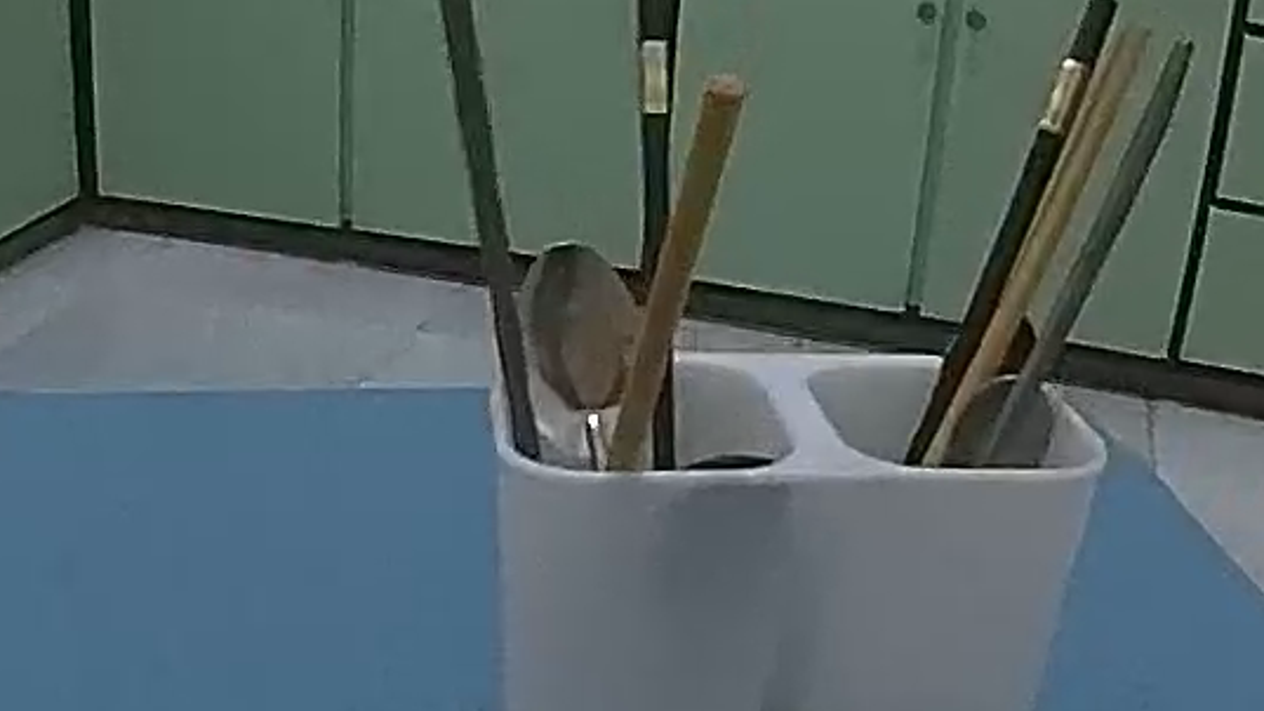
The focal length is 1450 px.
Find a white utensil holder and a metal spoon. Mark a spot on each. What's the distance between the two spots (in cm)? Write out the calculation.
White utensil holder: at (639, 589), depth ≈ 33.9 cm
Metal spoon: at (573, 290), depth ≈ 37.2 cm
Gap in the image plane ≈ 7.4 cm
Depth gap = 37.2 − 33.9 = 3.3 cm
Distance = √(gap in the image plane² + depth gap²) = √(7.4² + 3.3²) = 8.1 cm
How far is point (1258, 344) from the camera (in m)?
1.805
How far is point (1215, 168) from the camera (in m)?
1.728
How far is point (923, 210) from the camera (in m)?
1.874
